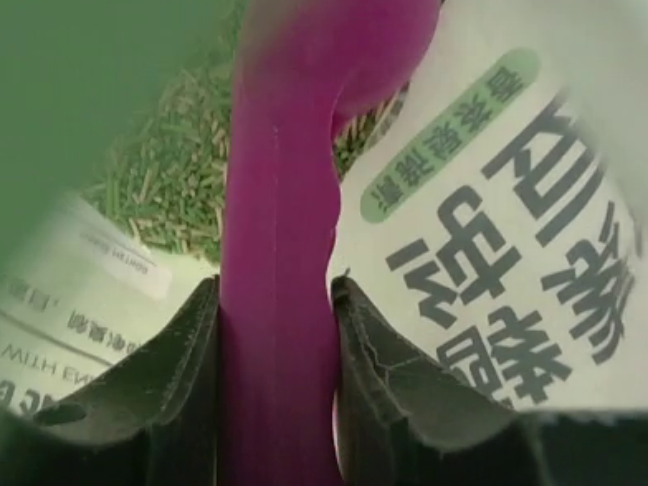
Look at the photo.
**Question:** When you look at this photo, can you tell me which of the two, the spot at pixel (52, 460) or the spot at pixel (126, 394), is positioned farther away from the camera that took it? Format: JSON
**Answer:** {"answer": "spot at pixel (126, 394)"}

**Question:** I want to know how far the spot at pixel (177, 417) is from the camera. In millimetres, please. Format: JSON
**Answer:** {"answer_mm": 73}

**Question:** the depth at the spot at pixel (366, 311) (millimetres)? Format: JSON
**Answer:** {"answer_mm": 121}

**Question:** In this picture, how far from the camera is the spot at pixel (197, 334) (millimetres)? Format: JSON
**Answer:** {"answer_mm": 106}

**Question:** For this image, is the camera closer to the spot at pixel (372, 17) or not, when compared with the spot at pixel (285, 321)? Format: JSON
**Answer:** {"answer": false}

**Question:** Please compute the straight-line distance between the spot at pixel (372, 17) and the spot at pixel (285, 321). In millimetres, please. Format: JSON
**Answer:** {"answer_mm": 75}

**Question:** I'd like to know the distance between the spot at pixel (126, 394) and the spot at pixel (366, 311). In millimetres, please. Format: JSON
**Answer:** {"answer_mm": 52}

